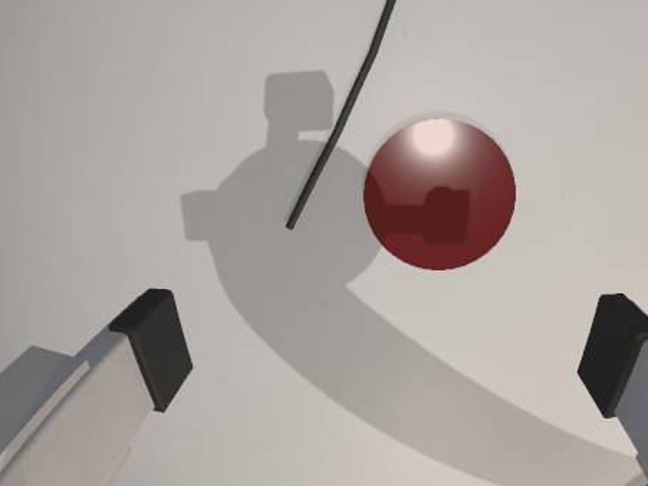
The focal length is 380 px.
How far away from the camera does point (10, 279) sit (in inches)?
13.47

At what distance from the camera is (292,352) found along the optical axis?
29.9cm

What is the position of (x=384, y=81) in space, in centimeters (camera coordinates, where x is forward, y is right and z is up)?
(22.6, 3.7, 10.4)

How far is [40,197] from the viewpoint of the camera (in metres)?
0.299

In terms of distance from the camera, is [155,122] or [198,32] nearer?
[198,32]

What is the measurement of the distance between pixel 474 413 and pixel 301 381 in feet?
0.512

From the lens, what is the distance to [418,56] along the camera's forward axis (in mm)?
217

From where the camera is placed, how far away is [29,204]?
304 millimetres

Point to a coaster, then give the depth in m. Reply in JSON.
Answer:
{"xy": [440, 194], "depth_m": 0.238}

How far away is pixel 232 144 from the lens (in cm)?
25.4

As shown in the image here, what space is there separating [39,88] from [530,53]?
409 mm

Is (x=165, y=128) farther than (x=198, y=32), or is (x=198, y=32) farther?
(x=165, y=128)

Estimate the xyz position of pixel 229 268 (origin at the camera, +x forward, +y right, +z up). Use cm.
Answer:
(28.4, -7.3, -1.9)

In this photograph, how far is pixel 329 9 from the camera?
0.216 metres

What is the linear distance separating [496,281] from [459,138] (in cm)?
10.7

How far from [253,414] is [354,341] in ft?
0.434

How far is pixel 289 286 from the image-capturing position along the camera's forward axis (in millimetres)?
280
